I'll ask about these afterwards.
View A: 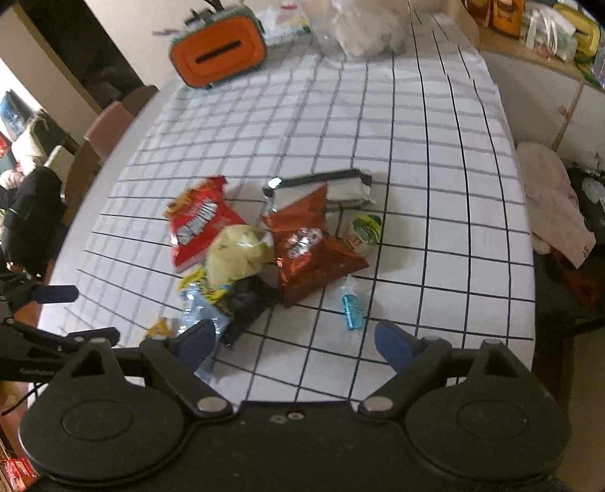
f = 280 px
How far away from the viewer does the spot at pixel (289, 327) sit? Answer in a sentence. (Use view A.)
The camera sees the spot at pixel (289, 327) at a depth of 26.9 cm.
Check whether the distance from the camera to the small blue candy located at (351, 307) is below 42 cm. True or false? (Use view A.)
true
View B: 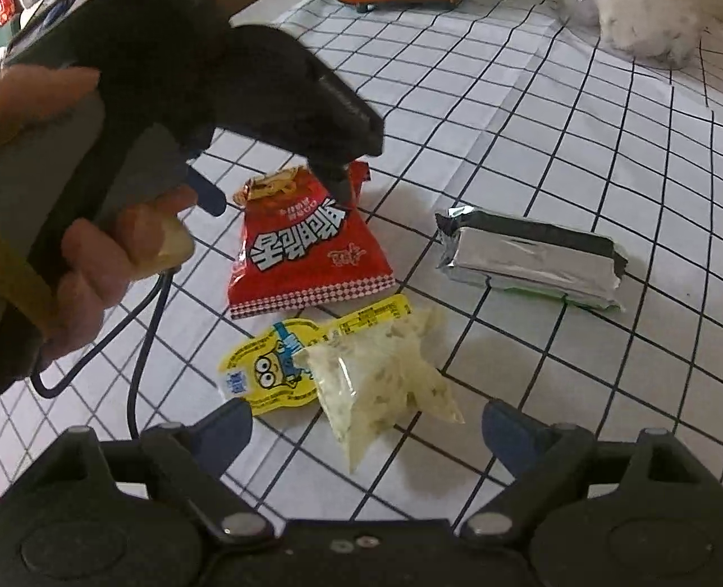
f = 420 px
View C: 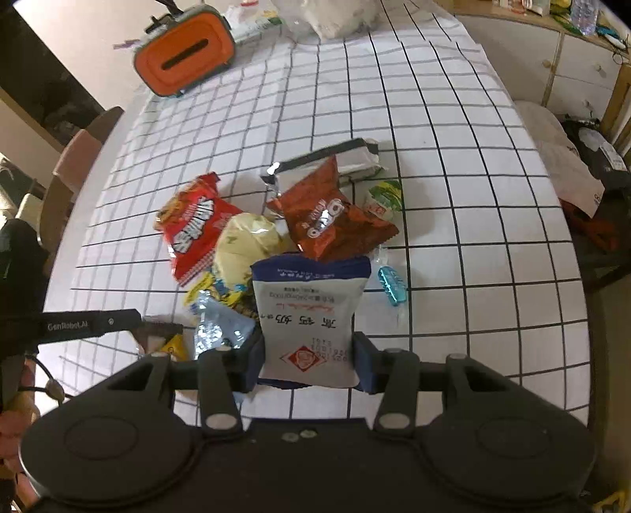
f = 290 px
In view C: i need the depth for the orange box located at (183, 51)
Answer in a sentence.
From the lens, the orange box located at (183, 51) is about 39.8 cm away.
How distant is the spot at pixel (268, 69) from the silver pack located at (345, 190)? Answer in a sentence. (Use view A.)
The distance from the silver pack located at (345, 190) to the spot at pixel (268, 69) is 39.1 cm.
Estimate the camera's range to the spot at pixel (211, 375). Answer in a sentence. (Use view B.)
Measured from the camera, the spot at pixel (211, 375) is 24.9 cm away.
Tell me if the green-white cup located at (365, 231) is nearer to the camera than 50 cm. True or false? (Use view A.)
true
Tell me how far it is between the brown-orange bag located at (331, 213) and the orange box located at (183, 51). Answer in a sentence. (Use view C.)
The distance from the brown-orange bag located at (331, 213) to the orange box located at (183, 51) is 47.1 cm.
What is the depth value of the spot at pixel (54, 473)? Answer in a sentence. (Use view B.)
The estimated depth of the spot at pixel (54, 473) from the camera is 6.2 cm.
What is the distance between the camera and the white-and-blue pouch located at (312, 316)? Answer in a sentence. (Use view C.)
From where the picture was taken, the white-and-blue pouch located at (312, 316) is about 13.3 cm away.
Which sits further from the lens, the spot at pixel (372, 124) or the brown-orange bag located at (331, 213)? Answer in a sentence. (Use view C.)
Ranking the brown-orange bag located at (331, 213) and the spot at pixel (372, 124) by depth, the farther comes out as the spot at pixel (372, 124).
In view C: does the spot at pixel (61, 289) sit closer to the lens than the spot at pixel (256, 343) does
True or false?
false
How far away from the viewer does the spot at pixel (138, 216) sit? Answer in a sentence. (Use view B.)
The camera sees the spot at pixel (138, 216) at a depth of 13.1 cm.
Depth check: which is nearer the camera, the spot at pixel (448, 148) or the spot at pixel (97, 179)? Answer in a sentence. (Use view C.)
Of the spot at pixel (97, 179) and the spot at pixel (448, 148), the one nearer the lens is the spot at pixel (448, 148).
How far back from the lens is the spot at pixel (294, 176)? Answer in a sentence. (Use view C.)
Seen from the camera, the spot at pixel (294, 176) lies at a depth of 28.5 cm.
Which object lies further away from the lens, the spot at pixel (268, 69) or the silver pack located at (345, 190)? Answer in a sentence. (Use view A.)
Of the spot at pixel (268, 69) and the silver pack located at (345, 190), the one with the larger depth is the spot at pixel (268, 69).
